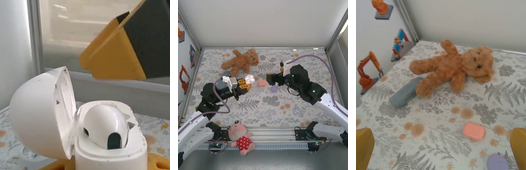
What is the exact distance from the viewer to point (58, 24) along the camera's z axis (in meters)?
0.95

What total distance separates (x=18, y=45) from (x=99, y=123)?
908 millimetres

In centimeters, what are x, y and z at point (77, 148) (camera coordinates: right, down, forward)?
(-0.2, 1.7, 7.0)

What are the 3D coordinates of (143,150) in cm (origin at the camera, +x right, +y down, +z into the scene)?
(1.5, 1.7, 6.7)

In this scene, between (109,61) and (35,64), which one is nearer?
(109,61)

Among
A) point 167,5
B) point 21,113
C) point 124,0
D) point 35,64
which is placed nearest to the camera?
point 21,113

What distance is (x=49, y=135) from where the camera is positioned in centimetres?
6.9

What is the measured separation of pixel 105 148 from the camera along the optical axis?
0.07 metres

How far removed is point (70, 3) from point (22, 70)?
30.1cm

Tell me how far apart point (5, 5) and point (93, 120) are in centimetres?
86.1

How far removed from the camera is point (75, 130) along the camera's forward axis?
79mm

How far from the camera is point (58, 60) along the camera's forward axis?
3.323 ft

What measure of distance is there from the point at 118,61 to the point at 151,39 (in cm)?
2.6

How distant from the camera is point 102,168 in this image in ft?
0.21

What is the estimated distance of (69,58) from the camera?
0.99 metres

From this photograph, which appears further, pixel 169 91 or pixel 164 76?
pixel 169 91

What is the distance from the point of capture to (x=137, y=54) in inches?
6.40

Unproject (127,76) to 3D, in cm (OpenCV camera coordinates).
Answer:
(2.8, -0.6, 16.9)

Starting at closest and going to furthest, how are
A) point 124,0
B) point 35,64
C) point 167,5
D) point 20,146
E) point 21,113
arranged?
point 21,113 → point 167,5 → point 20,146 → point 124,0 → point 35,64

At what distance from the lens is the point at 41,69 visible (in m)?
1.00

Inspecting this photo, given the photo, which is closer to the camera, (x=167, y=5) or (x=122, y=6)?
(x=167, y=5)

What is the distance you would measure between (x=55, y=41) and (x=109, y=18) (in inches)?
9.57
